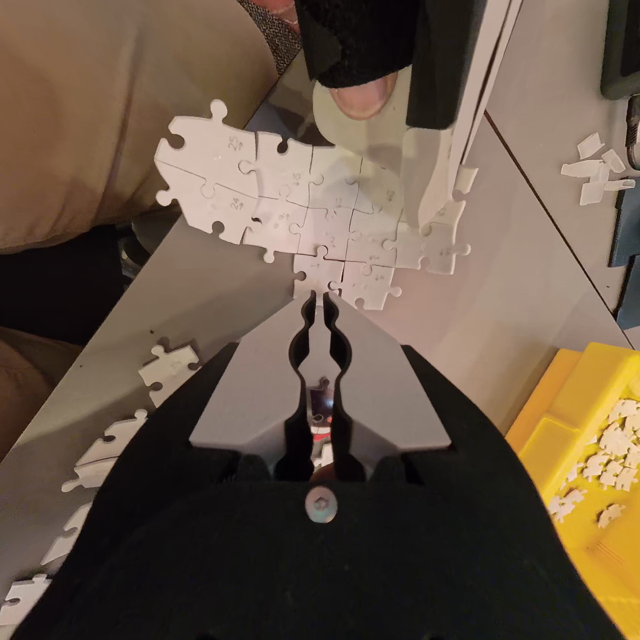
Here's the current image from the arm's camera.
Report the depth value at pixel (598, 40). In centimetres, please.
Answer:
Depth: 18.4 cm.
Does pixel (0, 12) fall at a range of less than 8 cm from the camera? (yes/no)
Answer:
No.
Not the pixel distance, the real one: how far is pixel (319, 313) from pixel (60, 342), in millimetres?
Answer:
Around 271 mm.
